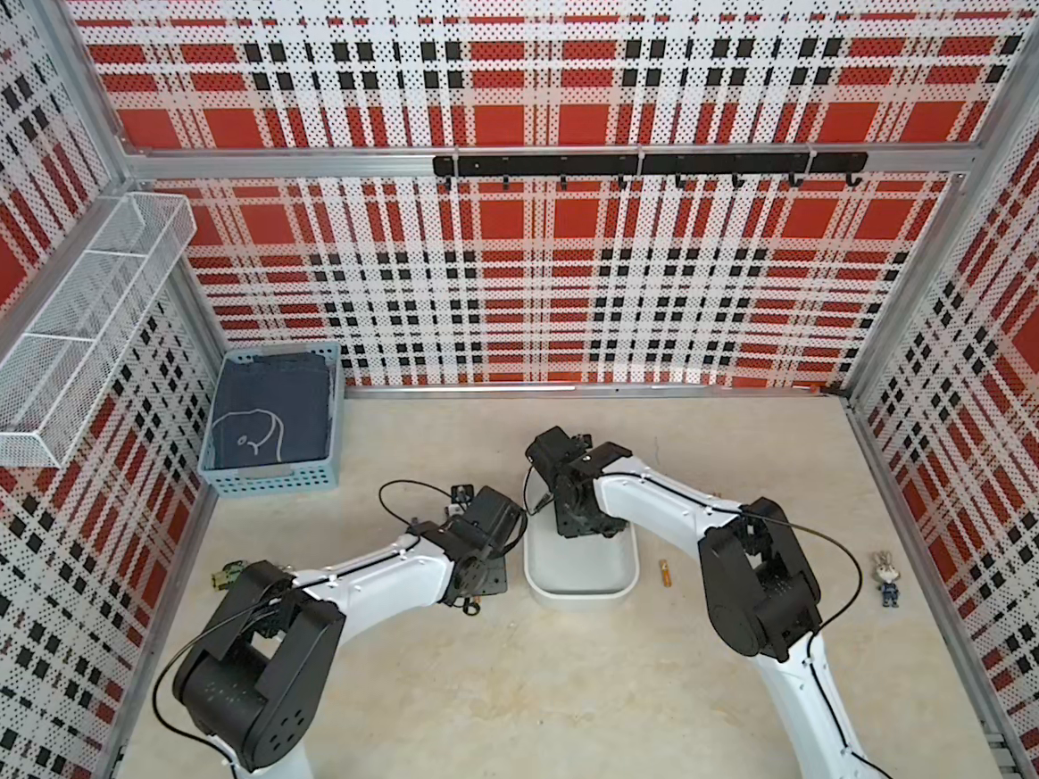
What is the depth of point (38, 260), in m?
0.774
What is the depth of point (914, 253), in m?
1.049
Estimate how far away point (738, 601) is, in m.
0.592
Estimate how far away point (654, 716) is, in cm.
86.0
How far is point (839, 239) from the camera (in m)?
1.042
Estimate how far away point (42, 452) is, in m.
0.634
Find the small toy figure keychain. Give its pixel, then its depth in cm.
(885, 573), 96.2 cm
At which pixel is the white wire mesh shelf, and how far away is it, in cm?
(33, 412), 69.4 cm
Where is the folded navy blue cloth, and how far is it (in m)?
(270, 409), 1.098 m
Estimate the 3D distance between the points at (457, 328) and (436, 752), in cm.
71.0
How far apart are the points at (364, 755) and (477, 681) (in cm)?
16.8
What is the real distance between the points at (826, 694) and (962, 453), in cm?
57.3
